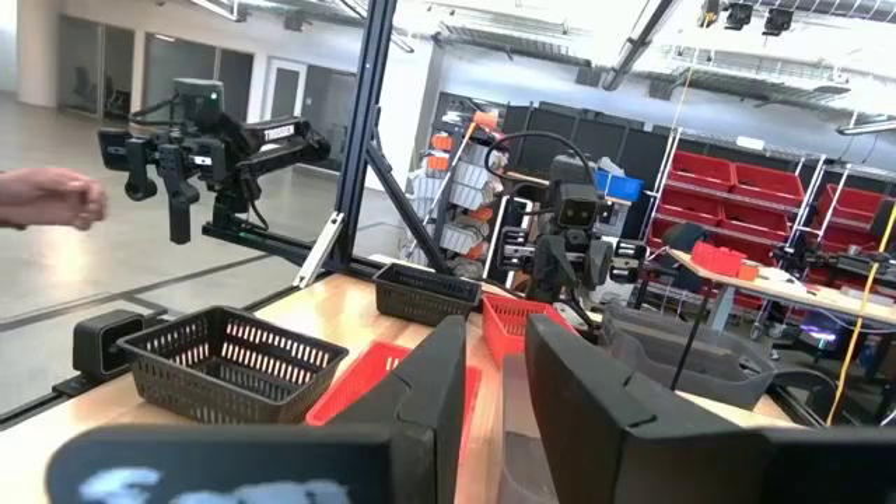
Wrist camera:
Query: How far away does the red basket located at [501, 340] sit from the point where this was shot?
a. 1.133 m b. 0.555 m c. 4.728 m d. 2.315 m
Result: b
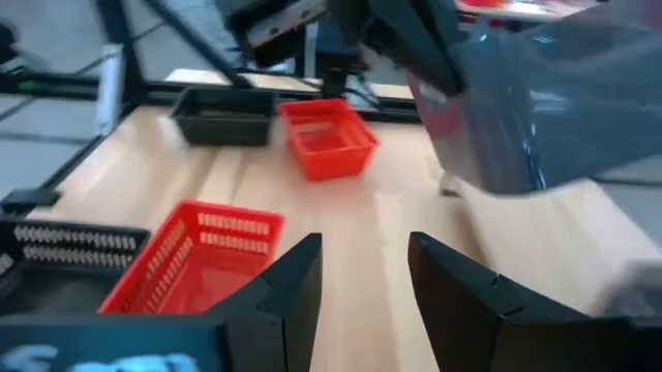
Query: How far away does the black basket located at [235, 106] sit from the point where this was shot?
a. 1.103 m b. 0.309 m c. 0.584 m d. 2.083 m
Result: c
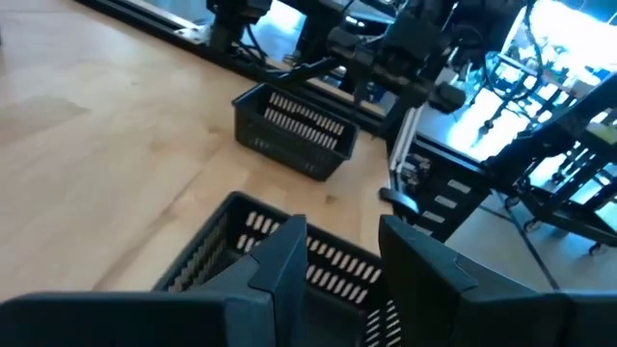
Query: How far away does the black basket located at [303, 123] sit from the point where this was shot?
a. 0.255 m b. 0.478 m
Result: b
